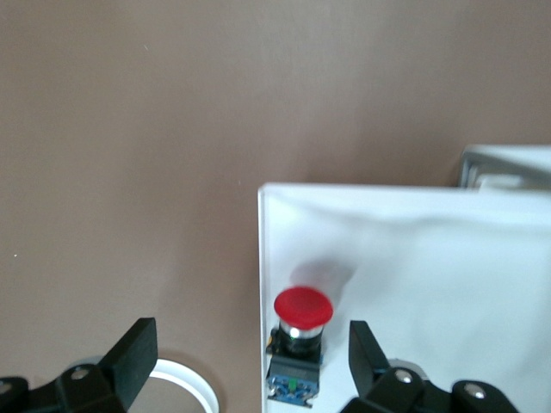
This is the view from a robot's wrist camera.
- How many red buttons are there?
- There is one red button.
- Where along the depth axis is the button near (300, 342), counting from the camera in metres?
- Roughly 0.206 m.
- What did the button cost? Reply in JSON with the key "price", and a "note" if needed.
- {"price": null, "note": "The photo can't show what the button cost."}
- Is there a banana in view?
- No, there is no banana in view.
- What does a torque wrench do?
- It tightens a bolt or nut to a set amount of torque.
